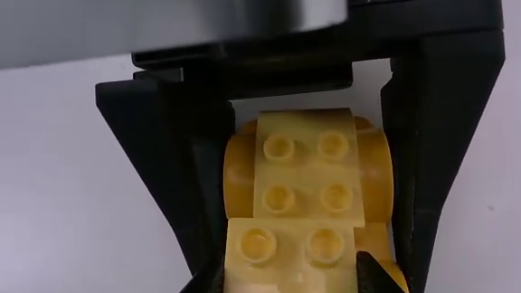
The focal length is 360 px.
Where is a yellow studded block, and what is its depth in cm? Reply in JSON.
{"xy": [306, 148], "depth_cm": 10.6}
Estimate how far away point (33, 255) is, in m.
0.140
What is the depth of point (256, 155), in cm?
10.5
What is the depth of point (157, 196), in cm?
9.9
